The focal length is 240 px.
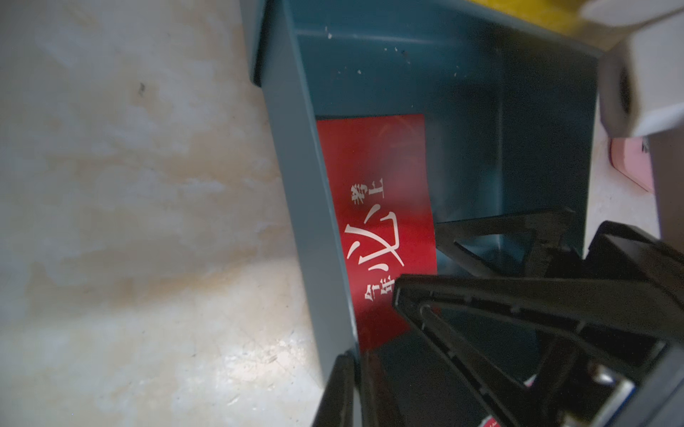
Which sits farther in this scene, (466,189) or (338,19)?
(466,189)

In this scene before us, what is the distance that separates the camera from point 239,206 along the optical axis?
11.9 centimetres

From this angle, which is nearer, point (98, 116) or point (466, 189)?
point (98, 116)

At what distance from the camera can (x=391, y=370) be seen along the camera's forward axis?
0.498 ft

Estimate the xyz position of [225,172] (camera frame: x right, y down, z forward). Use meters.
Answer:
(-0.060, -0.024, 0.115)

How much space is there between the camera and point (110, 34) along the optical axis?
0.304 ft

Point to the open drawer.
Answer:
(296, 185)

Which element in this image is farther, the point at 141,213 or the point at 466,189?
the point at 466,189

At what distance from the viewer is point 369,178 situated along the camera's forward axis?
0.13 metres

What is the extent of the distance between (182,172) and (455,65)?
0.17 meters

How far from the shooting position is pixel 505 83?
183 millimetres

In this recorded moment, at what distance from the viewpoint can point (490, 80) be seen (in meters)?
0.18

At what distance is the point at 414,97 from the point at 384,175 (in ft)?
0.19

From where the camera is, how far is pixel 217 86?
110mm

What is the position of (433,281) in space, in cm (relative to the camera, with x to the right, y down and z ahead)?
(3.7, 2.3, 10.5)

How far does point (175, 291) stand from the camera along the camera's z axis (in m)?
0.11

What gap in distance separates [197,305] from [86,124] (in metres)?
0.08

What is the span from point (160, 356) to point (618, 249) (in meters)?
0.21
